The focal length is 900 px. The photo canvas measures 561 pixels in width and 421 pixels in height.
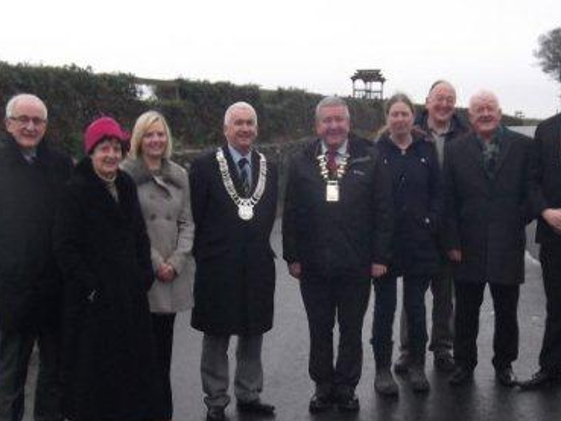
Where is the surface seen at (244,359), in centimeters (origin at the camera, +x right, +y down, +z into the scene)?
(-24, 98, 588)

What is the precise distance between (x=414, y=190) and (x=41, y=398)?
2.79m

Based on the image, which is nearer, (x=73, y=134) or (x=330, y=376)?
(x=330, y=376)

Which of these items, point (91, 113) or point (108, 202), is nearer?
point (108, 202)

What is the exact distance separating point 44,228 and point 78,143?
8556mm

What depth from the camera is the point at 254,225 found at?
5.65 metres

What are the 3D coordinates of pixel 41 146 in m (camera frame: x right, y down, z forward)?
(-1.38, -0.36, 5.31)

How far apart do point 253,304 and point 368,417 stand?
1060 mm

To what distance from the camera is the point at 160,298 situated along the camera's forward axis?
5.44 metres

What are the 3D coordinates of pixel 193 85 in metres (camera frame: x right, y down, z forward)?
(-1.84, -2.65, 19.64)

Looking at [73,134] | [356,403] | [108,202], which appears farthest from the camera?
[73,134]

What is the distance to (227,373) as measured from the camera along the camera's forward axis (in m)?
5.75

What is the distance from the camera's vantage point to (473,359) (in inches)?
256

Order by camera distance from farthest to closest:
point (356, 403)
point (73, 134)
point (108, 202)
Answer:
point (73, 134), point (356, 403), point (108, 202)

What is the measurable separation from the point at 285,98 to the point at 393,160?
2013 centimetres

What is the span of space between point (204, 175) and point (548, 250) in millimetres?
2461

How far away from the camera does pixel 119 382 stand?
4.99 meters

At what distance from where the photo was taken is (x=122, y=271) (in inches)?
197

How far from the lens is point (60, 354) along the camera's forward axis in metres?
5.31

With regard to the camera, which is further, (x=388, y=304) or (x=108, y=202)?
(x=388, y=304)

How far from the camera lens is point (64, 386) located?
5.13 metres

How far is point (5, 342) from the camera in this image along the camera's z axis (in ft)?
17.1

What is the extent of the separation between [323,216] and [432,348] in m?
1.85
